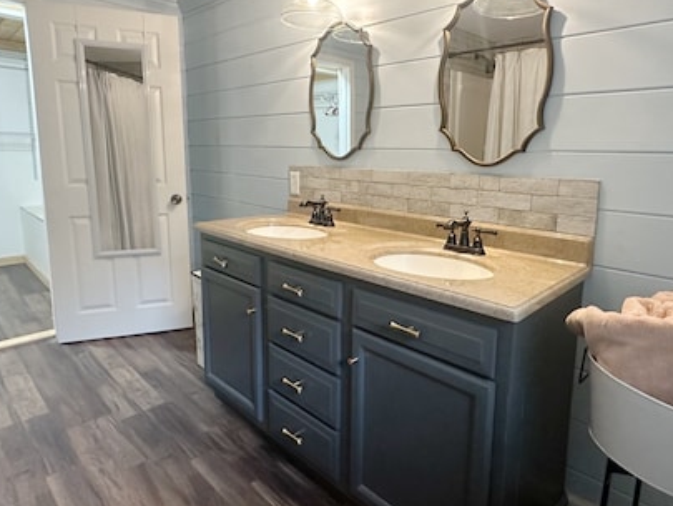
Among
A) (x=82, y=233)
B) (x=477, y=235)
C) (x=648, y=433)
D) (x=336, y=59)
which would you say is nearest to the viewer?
(x=648, y=433)

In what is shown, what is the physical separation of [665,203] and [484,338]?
699 mm

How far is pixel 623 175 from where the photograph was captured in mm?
1251

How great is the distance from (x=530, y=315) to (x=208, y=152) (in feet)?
8.62

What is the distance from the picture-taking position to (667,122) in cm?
114

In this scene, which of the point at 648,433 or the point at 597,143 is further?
the point at 597,143

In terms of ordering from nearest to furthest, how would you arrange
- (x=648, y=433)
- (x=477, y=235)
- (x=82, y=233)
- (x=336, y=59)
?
1. (x=648, y=433)
2. (x=477, y=235)
3. (x=336, y=59)
4. (x=82, y=233)

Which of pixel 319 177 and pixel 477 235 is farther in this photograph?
pixel 319 177

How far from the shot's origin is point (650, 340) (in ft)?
2.76

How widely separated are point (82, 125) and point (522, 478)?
9.77 feet

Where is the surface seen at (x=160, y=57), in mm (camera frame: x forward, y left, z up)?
(2896, 1144, 1301)

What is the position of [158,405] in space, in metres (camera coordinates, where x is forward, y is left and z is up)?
(2.31, 0.85, -0.73)

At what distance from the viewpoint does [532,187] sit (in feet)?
4.80

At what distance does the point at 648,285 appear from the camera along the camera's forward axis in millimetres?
1252

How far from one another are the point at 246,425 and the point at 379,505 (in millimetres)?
875

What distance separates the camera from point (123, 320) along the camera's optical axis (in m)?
3.12

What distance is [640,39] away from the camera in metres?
1.15

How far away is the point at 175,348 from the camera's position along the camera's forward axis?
2.96 metres

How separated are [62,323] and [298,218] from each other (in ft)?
5.78

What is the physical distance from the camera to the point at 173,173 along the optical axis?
3.09 meters

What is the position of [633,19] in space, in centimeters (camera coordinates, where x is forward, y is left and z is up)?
(115, -88, 69)

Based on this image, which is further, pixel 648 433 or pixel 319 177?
pixel 319 177

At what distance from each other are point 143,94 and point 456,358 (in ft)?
8.90
